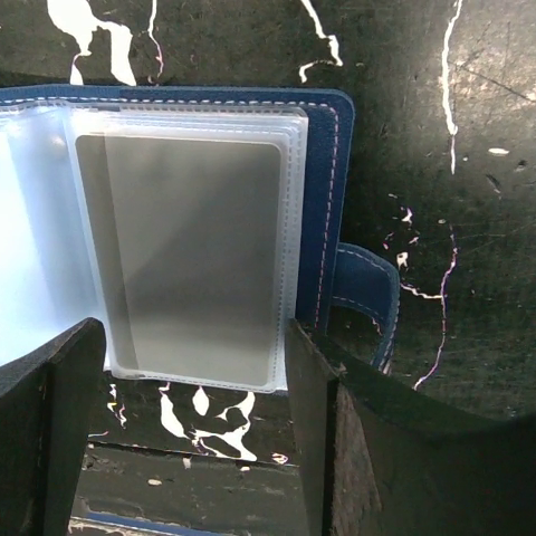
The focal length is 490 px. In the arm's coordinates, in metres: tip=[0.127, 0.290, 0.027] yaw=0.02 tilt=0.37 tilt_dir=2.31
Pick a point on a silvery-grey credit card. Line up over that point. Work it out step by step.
Silvery-grey credit card: at (194, 257)
Where the gripper would land: (194, 322)
Error right in the image ~ 0.000 m
Error up in the image ~ 0.024 m
Image right, in the arm's axes = (cos(yaw), sin(yaw)) = (cos(0.02), sin(0.02)) = (1.000, 0.020)
Image up, in the arm's axes = (-sin(yaw), cos(yaw)) = (-0.020, 1.000)
Move = error right * image right + error up * image up = 0.000 * (1.000, 0.020) + 0.024 * (-0.020, 1.000) = (0.000, 0.024) m
New position = tip + move = (0.127, 0.290) + (0.000, 0.024) = (0.127, 0.314) m
Length of the move = sqrt(0.000**2 + 0.024**2) = 0.024 m
Already lined up (within 0.02 m)? 0.024 >= 0.02, so no
